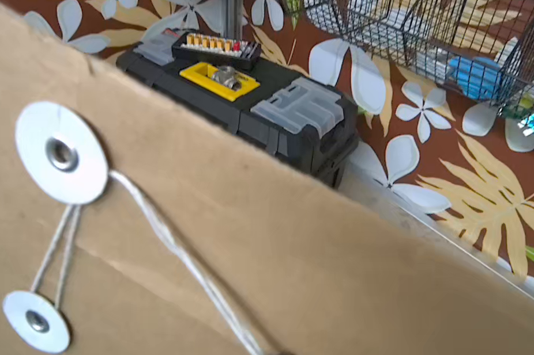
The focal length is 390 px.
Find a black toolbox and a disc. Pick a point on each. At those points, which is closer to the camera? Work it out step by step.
Black toolbox: pixel (293, 117), depth ≈ 55.1 cm
Disc: pixel (36, 320), depth ≈ 12.1 cm
Comparison: 12.1 < 55.1
Closer to the camera: disc
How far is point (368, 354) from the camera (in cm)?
8.5
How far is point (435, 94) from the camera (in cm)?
62.1
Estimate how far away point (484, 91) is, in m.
0.43
